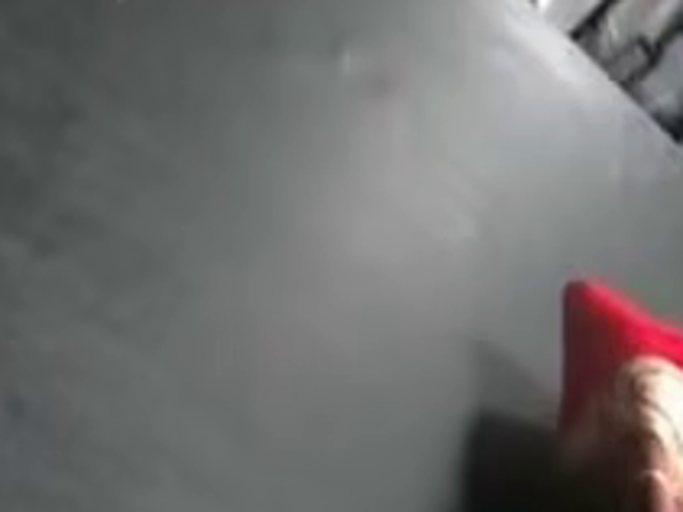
The surface at (613,422) is how far from the camera in cm?
24.4 centimeters
Determine whether the surface at (92,89) is located at a distance greater than 20 centimeters from the camera. Write 1 for yes and 0 for no.
1
I need to know which is nearer the camera, the surface at (480,471) or the surface at (147,439).
the surface at (147,439)
Is the surface at (89,225) in excess of 36 centimeters from the lens? Write 1 for yes and 0 for no.
0
So how far is the surface at (147,439) from the surface at (92,89) in cm?
9.2 centimeters
